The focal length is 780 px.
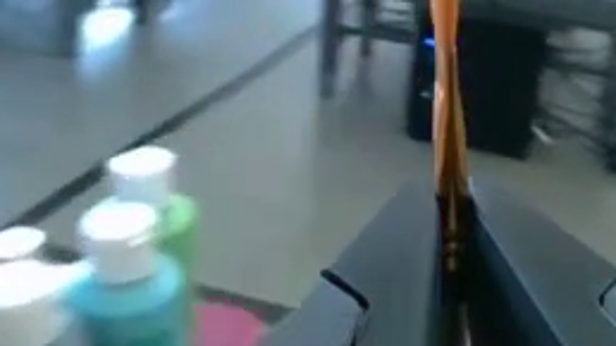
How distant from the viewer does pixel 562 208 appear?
8.004ft

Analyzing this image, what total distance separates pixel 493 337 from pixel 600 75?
3.054 metres

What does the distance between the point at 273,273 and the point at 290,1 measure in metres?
2.568

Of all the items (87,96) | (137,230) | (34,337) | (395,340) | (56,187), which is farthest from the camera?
(87,96)

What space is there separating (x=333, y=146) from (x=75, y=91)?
3.480 ft

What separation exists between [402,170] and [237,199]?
57.8 cm

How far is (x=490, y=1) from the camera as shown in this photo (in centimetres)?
254.3

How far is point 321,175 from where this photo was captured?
8.447ft

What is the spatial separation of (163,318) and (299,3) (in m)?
4.099

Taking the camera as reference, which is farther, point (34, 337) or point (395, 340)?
point (34, 337)

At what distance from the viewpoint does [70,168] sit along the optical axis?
255.8 cm

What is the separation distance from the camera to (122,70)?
3316 millimetres

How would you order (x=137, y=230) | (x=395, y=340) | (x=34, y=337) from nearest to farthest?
(x=395, y=340) → (x=34, y=337) → (x=137, y=230)

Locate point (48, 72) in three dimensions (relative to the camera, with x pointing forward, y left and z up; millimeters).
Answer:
(3250, 1039, 415)

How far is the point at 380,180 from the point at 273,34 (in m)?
1.509

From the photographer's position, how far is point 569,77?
3.082 m

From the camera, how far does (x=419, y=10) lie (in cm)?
270.5

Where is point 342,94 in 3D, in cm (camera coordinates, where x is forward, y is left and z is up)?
(318.1, -14.8, 32.7)

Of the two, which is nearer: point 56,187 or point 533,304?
point 533,304

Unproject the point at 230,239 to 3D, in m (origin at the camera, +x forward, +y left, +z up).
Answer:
(2.225, 0.207, -0.178)

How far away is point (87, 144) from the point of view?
2.699 meters

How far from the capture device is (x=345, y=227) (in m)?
2.297

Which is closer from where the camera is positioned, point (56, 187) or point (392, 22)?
point (56, 187)
